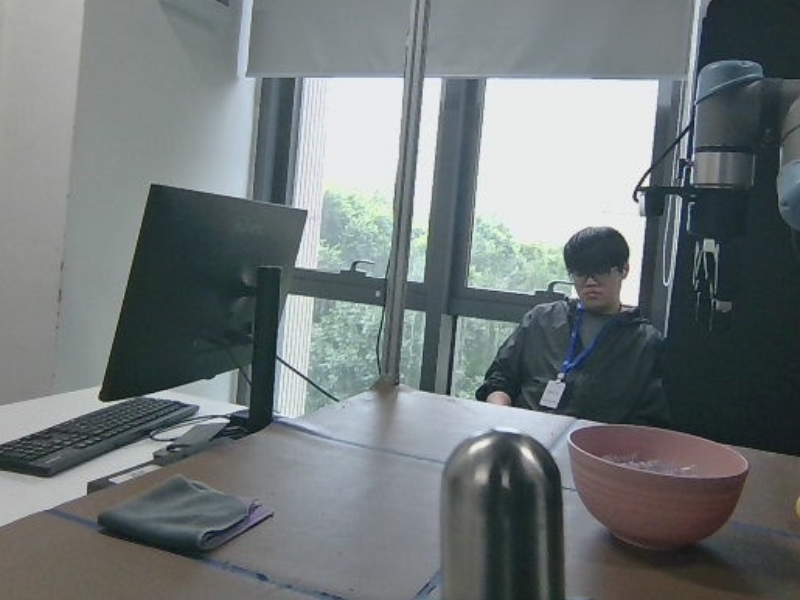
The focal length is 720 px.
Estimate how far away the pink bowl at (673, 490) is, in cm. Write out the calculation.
Real span ~ 16.7 cm
Opposite edges: (572, 471), (735, 504)
Apparent span = sqrt((735 - 572)**2 + (504 - 471)**2) = 166 px
Distance from the camera = focal length * real span / apparent span = 720 * 16.7 / 166 = 72.4 cm
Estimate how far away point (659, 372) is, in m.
2.201
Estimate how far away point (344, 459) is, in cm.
98.6
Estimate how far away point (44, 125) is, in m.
2.221
